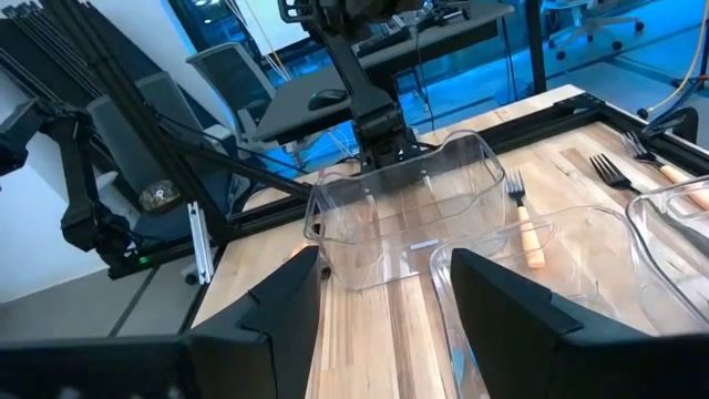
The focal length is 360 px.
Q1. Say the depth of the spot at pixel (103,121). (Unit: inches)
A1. Roughly 69.5 inches.

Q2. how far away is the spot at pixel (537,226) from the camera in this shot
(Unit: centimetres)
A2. Roughly 46.6 centimetres from the viewpoint.

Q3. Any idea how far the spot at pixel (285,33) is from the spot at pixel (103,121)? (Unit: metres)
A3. roughly 1.659 metres

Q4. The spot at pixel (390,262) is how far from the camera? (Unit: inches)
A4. It's 18.7 inches away.

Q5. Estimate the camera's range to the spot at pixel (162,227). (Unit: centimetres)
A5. 172.0 centimetres.

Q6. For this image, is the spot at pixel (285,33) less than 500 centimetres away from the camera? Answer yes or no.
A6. Yes

